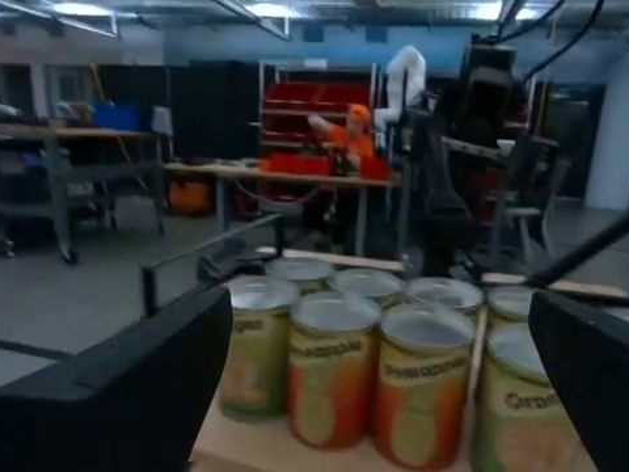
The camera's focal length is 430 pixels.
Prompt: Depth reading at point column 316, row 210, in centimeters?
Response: 379cm

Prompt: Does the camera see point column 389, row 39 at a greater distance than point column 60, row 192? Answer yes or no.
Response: yes

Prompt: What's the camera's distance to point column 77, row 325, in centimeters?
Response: 244cm

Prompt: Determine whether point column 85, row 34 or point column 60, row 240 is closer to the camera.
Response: point column 60, row 240

